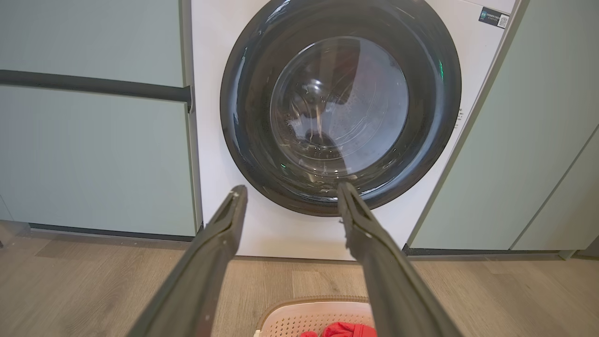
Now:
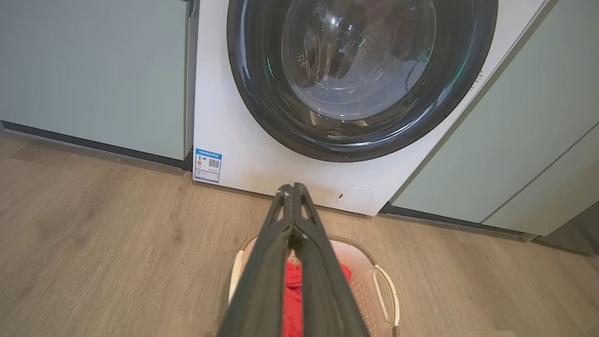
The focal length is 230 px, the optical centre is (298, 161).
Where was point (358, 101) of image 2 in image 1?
[350, 156]
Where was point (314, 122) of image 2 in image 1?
[311, 180]
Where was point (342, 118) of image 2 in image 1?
[336, 174]
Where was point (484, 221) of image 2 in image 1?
[512, 246]
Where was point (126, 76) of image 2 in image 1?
[137, 169]
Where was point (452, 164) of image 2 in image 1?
[460, 196]
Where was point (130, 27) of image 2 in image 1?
[137, 129]
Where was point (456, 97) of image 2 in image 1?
[441, 137]
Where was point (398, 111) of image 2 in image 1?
[390, 158]
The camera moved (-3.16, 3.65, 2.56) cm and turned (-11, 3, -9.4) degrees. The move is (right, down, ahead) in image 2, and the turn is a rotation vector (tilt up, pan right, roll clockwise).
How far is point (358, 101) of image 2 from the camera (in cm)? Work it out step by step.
In image 1: (350, 156)
Lens distortion: small
Corrected for the turn = (350, 156) rotated by (11, -3, 9.4) degrees = (342, 119)
Parallax in y = 119 - 101 = 18 px
Pixels from centre = 119 - 161 = -42 px
Depth = (focal length × move down - pixels from centre × move ahead) / parallax = (230 × 3.65 - (-42) × 2.56) / 18 = (839.5 - (-107.52)) / 18 = 947.02 / 18 = 52.6 cm
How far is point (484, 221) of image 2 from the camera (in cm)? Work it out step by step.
In image 1: (512, 246)
Lens distortion: too large to triangulate
Depth by eye ≈ 86.7 cm
